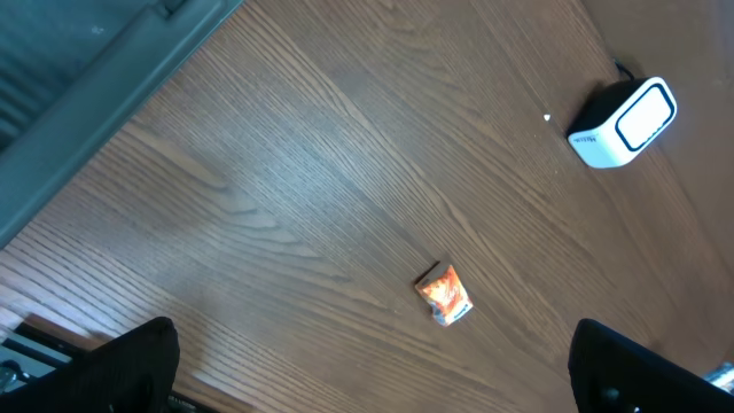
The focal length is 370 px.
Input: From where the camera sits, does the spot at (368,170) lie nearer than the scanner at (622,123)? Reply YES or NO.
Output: YES
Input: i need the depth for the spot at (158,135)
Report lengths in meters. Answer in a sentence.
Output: The spot at (158,135) sits 0.357m from the camera.
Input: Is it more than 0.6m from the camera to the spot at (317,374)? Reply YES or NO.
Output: NO
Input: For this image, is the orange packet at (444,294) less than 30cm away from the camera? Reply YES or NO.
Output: NO
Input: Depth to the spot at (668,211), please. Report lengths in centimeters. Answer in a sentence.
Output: Looking through the camera, the spot at (668,211) is about 72.3cm away.
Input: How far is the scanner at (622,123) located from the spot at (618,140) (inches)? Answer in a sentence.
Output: The segment joining the scanner at (622,123) and the spot at (618,140) has a length of 1.0in.
